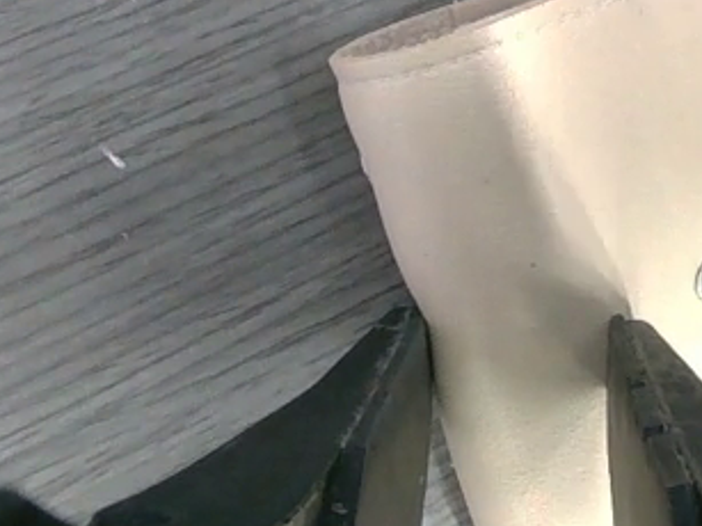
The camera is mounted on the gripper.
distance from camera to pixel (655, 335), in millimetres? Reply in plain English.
Pixel (655, 335) sits 131 millimetres from the camera.
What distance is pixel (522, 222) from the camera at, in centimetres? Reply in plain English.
Looking through the camera, pixel (522, 222) is about 13 centimetres away.
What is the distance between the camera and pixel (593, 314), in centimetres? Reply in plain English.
In this image, the depth of pixel (593, 314) is roughly 14 centimetres.
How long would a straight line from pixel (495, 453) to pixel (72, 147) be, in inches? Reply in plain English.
The distance from pixel (495, 453) to pixel (72, 147) is 3 inches.
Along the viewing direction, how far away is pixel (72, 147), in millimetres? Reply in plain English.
The estimated depth of pixel (72, 147) from the camera is 137 millimetres.
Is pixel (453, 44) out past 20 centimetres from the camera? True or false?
False
